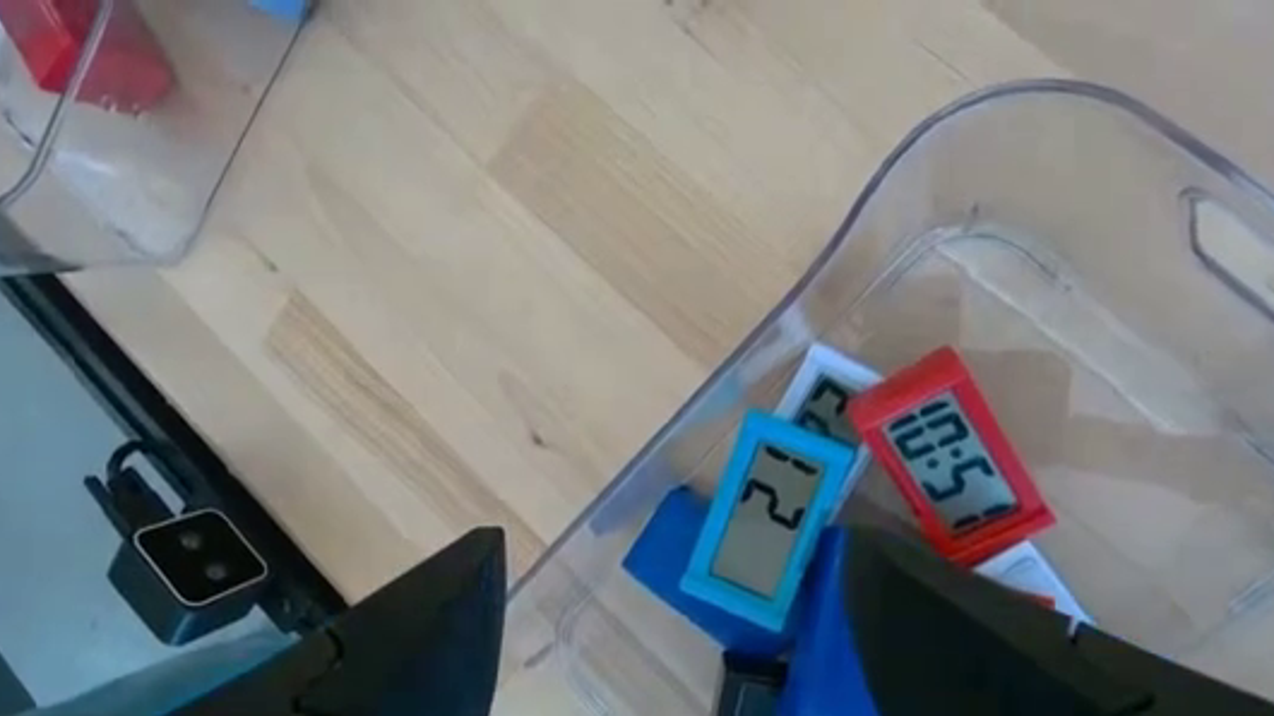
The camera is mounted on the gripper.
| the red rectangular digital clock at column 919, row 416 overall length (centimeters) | 6.3 |
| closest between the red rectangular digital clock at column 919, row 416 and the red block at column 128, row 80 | red rectangular digital clock |
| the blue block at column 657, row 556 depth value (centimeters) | 27.5 |
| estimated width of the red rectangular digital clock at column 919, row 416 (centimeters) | 3.3 |
